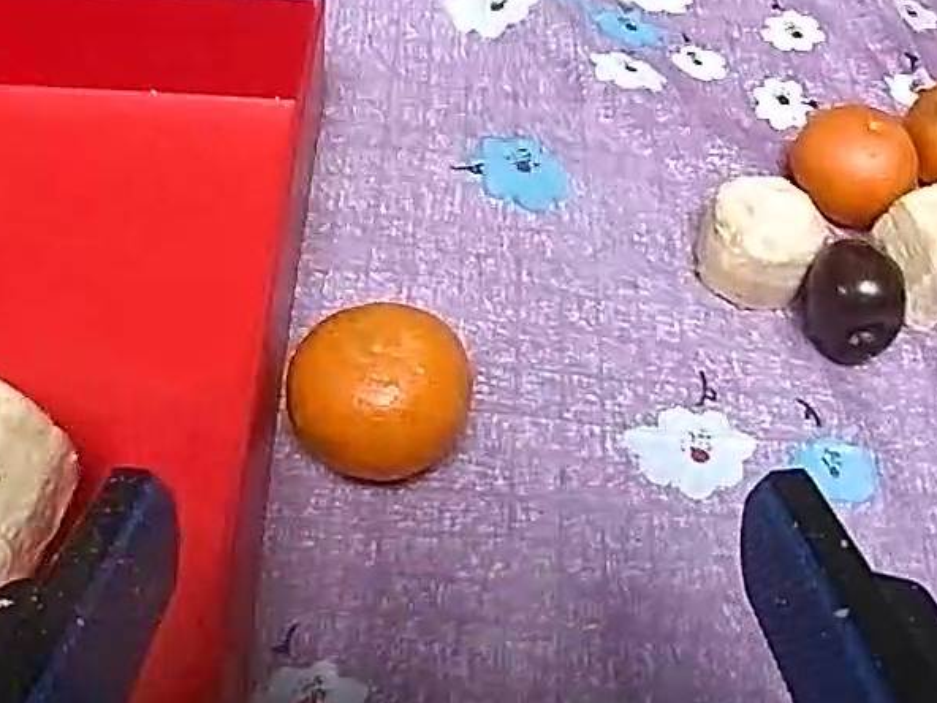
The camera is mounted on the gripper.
**Question:** Suppose a toy car drives from the red tray near (56,192) straight to the photo's right side. Does it have to cross the middle of the photo?
**Answer:** Yes

**Question:** Viewed from the camera, which direction does the orange near (382,377) move if it trades places with the dark fruit near (857,292): left or right?
**Answer:** Right

**Question:** Which side of the orange near (382,377) is the inner side, facing the dark fruit near (857,292), in the image, right or left?
**Answer:** Right

